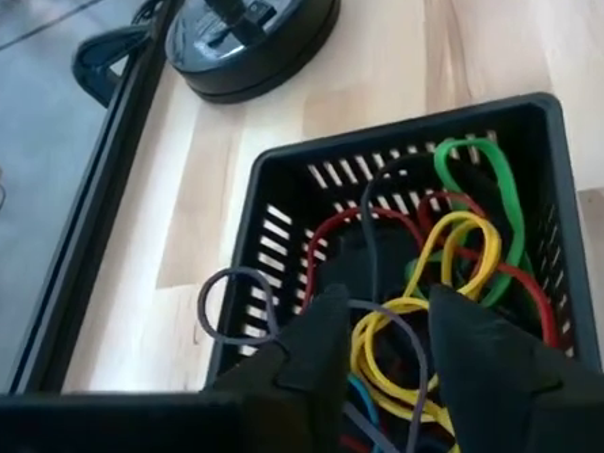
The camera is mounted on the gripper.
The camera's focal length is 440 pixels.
[request] Which object lies further away from the lens, the spot at <489, 319> or the spot at <376, 400>?
a: the spot at <489, 319> b: the spot at <376, 400>
[reply] b
[request] Which object lies further away from the lens, the spot at <261, 101> or the spot at <4, 195>?
a: the spot at <4, 195> b: the spot at <261, 101>
[reply] a
[request] Which object lies further away from the lens, the spot at <299, 40> or the spot at <542, 186>?
a: the spot at <542, 186> b: the spot at <299, 40>
[reply] b
[request] Tell me the distance between the camera and the spot at <202, 96>.
a: 10.3 centimetres b: 53.9 centimetres c: 31.0 centimetres d: 17.9 centimetres
[reply] c
[request] How distant is the spot at <299, 40> from the spot at <542, 186>?
a: 30.4 centimetres b: 19.0 centimetres
[reply] b
